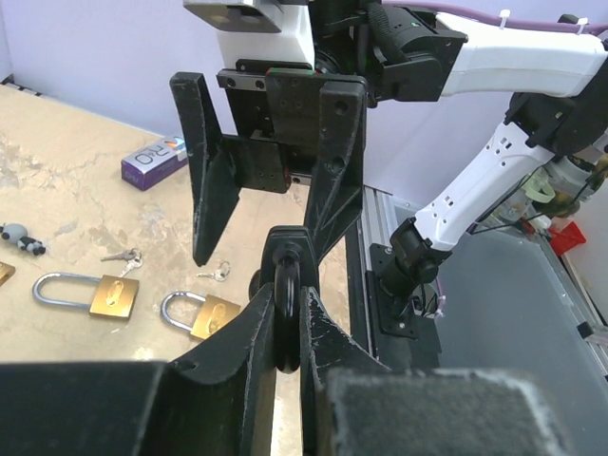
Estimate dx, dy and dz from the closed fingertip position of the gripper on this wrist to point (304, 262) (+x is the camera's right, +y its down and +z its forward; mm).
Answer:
(6, -11, 8)

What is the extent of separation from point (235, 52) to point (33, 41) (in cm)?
69.2

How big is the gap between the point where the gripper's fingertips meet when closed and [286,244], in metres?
0.021

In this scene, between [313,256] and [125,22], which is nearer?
[313,256]

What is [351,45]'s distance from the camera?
0.948ft

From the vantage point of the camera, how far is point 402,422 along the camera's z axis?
31mm

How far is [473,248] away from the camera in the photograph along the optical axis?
870 millimetres

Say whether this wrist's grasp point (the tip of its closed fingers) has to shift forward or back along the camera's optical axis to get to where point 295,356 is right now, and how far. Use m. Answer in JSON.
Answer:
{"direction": "back", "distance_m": 0.020}

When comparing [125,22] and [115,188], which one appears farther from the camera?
[125,22]

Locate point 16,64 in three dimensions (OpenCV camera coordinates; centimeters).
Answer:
(-56.6, -32.2, 70.8)

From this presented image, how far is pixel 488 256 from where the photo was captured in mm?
868

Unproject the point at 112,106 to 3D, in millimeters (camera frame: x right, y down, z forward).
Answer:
(-408, -256, 758)

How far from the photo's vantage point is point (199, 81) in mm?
222

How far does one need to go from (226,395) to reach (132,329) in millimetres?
457

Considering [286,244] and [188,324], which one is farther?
[188,324]

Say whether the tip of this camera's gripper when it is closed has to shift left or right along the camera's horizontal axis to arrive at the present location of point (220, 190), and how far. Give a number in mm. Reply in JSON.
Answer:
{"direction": "left", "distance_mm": 55}

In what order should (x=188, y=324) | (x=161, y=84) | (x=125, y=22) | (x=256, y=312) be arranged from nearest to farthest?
1. (x=256, y=312)
2. (x=188, y=324)
3. (x=125, y=22)
4. (x=161, y=84)

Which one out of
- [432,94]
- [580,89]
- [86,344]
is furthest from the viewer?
[86,344]

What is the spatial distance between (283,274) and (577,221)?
334.0 centimetres

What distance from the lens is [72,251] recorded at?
0.501 metres

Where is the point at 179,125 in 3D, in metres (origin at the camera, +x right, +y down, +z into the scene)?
(-0.278, -0.223, 0.784)

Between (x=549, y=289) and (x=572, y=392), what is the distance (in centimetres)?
27.9

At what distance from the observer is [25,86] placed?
73.5 centimetres

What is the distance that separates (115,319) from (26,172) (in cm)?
29.6

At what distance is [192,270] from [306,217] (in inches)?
14.85

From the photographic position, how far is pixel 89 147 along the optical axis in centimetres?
64.8

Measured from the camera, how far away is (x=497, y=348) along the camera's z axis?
668 mm
